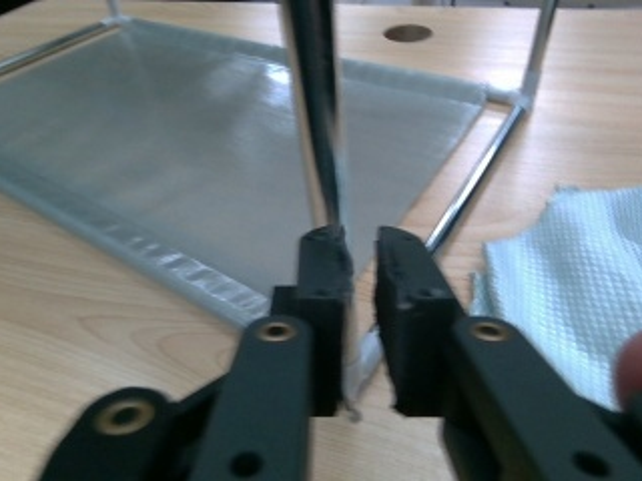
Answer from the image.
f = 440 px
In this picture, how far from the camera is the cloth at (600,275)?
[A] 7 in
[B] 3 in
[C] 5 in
[A] 7 in
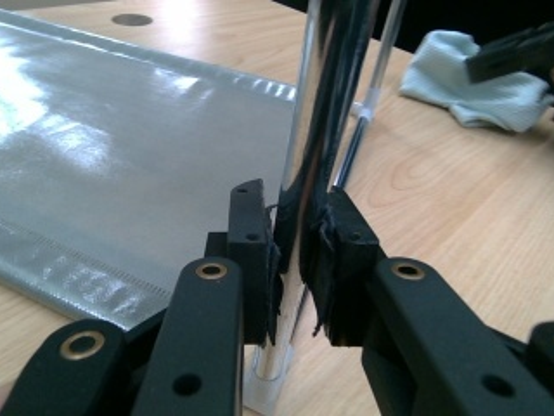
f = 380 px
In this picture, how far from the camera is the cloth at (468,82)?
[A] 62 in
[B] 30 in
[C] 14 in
[C] 14 in
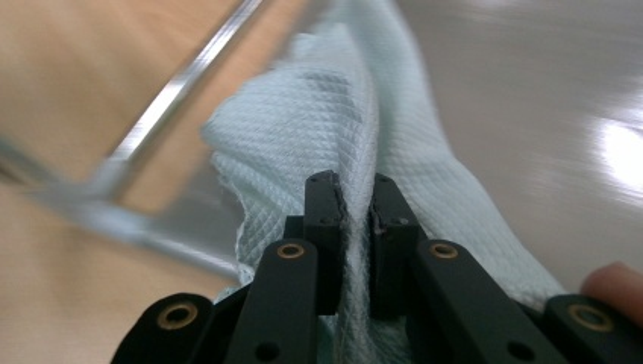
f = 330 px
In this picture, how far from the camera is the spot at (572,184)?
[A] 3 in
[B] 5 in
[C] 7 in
[B] 5 in
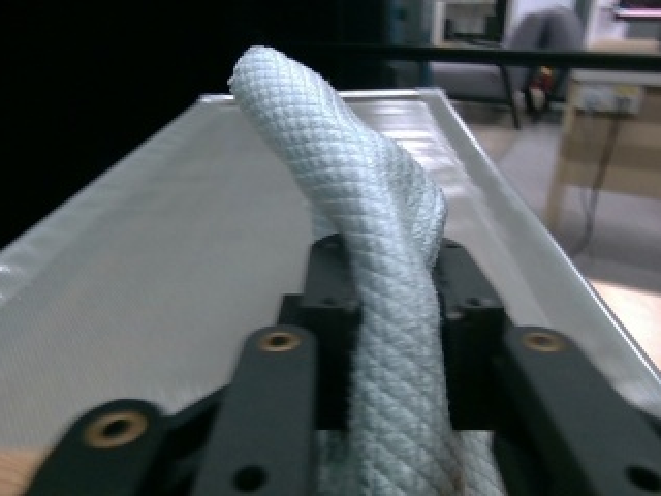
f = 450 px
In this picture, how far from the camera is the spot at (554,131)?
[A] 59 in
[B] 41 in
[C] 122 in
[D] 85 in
[C] 122 in
